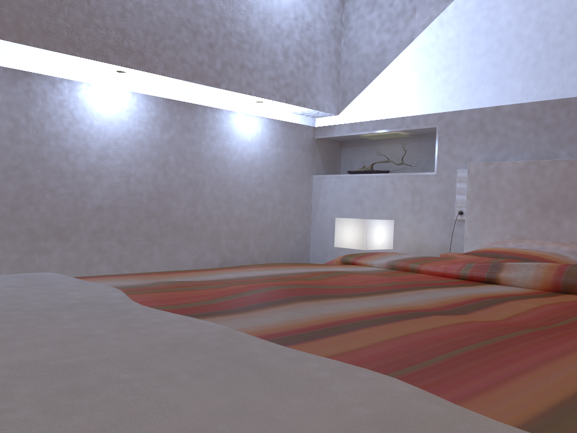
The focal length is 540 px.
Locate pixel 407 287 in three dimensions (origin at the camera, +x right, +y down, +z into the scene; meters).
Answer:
(0.34, 0.20, 1.51)

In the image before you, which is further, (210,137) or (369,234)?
(210,137)

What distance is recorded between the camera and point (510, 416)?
0.56m

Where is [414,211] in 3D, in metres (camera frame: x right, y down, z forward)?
(0.78, -0.03, 3.33)

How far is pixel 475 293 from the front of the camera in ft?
4.82

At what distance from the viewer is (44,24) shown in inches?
95.3

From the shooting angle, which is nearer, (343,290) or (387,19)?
(343,290)

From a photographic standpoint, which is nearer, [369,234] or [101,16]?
[101,16]

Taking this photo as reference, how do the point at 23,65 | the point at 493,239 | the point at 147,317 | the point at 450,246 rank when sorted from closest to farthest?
the point at 147,317 → the point at 23,65 → the point at 493,239 → the point at 450,246

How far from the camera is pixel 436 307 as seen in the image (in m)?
1.23

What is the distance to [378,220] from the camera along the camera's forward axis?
118 inches

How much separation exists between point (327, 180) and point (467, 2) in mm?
1444

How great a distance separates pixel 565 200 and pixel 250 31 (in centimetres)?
198

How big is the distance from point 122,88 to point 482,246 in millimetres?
2125

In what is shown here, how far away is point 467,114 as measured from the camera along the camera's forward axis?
308 cm

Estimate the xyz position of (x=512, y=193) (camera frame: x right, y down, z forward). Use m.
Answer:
(1.16, -0.12, 2.78)

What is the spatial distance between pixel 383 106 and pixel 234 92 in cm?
100

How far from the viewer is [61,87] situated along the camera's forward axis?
106 inches

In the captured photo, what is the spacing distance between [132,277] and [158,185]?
5.46ft

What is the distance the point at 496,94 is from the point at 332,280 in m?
1.88

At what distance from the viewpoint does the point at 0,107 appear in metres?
2.51

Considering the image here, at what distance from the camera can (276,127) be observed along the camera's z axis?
3701 mm

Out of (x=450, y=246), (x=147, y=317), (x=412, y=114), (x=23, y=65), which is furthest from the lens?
(x=412, y=114)
